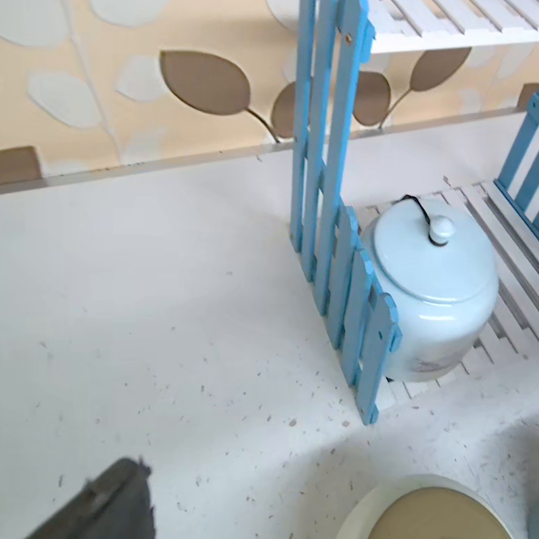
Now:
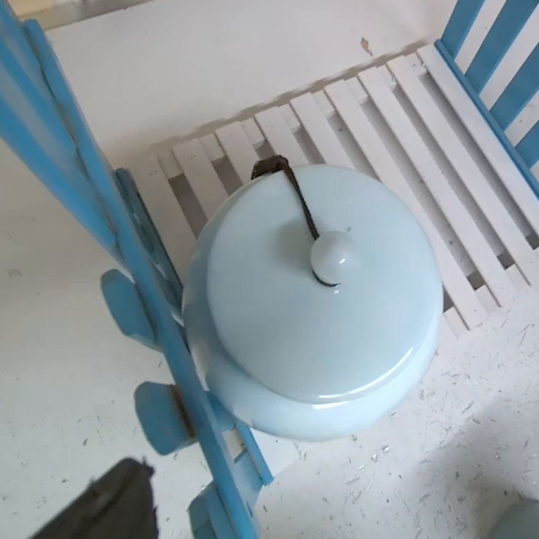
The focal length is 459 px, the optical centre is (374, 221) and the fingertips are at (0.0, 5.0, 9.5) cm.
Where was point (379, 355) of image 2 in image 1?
[462, 285]
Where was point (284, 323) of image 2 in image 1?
[413, 257]
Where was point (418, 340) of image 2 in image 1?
[484, 284]
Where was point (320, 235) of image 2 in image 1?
[433, 218]
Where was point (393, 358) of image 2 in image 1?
[471, 288]
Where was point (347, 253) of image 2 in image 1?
[448, 224]
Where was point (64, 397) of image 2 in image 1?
[249, 346]
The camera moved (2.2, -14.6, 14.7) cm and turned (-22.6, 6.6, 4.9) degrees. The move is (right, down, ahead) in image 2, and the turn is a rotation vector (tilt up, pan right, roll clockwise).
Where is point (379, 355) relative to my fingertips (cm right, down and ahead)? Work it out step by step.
In image 1: (462, 285)
Lens distortion: small
Corrected for the turn = (462, 285) rotated by (22.6, -6.6, -4.9) degrees = (406, 96)
Disparity in y = 96 - 355 = -259 px
Pixels from centre = 96 - 221 = -125 px
Depth = (focal length * move down - pixels from centre * move ahead) / disparity = (459 * (-14.6) - (-125) * 14.7) / (-259) = (-6701.4 - (-1837.5)) / (-259) = -4863.9 / (-259) = 18.8 cm
Right of the camera ~ 0.2 cm
Down from the camera ~ 5.1 cm
From the fingertips = (right, down, depth) - fingertips = (0.2, 5.1, 18.8) - (0.0, 5.0, 9.5) = (0.2, 0.1, 9.3) cm
Would closing now pinch that exact spot? no
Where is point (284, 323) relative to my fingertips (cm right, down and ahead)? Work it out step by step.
In image 1: (413, 257)
Lens distortion: small
Corrected for the turn = (413, 257) rotated by (22.6, -6.6, -4.9) degrees = (355, 70)
Disparity in y = 70 - 323 = -253 px
Pixels from centre = 70 - 221 = -151 px
Depth = (focal length * move down - pixels from centre * move ahead) / disparity = (459 * (-14.6) - (-151) * 14.7) / (-253) = (-6701.4 - (-2219.7)) / (-253) = -4481.7 / (-253) = 17.7 cm
Right of the camera ~ -3.5 cm
Down from the camera ~ 3.7 cm
From the fingertips = (right, down, depth) - fingertips = (-3.5, 3.7, 17.7) - (0.0, 5.0, 9.5) = (-3.5, -1.3, 8.2) cm
Would closing now pinch that exact spot? no
